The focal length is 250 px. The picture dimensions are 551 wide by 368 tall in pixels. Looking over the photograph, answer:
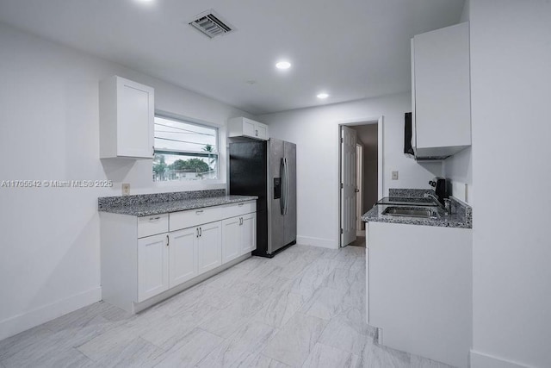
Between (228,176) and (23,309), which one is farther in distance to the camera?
(228,176)

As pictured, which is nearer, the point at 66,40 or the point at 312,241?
the point at 66,40

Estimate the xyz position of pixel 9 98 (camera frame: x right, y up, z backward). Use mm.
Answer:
(-2122, 681, -2012)

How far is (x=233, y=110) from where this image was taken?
4363mm

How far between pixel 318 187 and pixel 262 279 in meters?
1.97

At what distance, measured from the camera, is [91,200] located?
2.48m

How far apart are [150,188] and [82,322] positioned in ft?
4.66

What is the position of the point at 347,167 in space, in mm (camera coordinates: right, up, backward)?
(1258, 286, -4406)

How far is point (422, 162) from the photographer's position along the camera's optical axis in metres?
3.50

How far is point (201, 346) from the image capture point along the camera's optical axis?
5.93 ft

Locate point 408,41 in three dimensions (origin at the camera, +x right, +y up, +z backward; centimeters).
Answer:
(120, 129, -228)

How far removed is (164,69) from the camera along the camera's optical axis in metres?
2.82

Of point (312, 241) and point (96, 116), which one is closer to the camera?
point (96, 116)

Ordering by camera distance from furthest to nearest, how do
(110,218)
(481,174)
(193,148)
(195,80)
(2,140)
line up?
(193,148) > (195,80) > (110,218) > (2,140) > (481,174)

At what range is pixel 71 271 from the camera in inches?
91.9

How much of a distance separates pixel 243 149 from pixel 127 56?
1926 mm

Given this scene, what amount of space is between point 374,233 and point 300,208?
107 inches

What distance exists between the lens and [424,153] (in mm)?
2283

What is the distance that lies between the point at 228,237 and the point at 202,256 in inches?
19.4

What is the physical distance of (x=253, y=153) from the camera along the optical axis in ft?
12.8

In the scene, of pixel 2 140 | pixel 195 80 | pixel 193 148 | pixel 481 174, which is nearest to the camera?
pixel 481 174

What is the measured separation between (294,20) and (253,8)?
1.10ft

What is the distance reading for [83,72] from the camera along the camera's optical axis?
2.42 m
